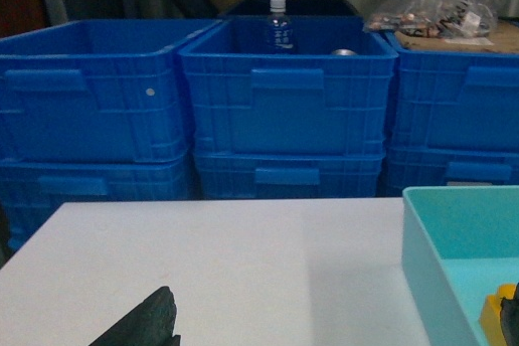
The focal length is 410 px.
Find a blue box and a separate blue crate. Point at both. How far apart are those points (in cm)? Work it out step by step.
Blue box: at (482, 102), depth ~ 63.6 cm
Separate blue crate: at (312, 102), depth ~ 60.3 cm
Offset in the image plane ~ 26.7 cm
Depth offset = 63.6 - 60.3 = 3.3 cm
Straight-line distance = sqrt(offset in the image plane**2 + depth offset**2) = sqrt(26.7**2 + 3.3**2) = 26.9 cm
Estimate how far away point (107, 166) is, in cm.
60.5
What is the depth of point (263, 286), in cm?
46.3
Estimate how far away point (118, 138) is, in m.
0.59
